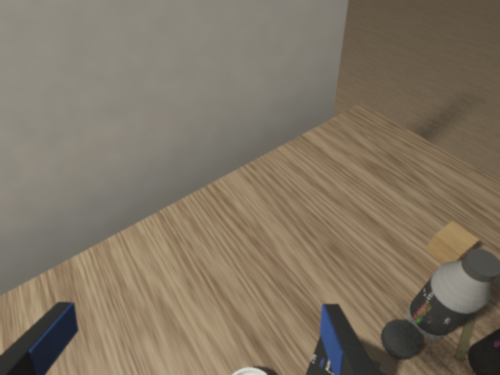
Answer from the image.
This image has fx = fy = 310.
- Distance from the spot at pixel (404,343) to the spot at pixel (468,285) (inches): 5 inches
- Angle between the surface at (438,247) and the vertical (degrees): 0°
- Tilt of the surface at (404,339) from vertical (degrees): 90°
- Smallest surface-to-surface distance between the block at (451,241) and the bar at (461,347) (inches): 2 inches
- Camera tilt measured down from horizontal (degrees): 48°
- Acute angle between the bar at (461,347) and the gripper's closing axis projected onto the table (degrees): 53°
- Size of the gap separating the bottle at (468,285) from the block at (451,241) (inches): 3 inches
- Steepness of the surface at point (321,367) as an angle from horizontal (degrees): 0°
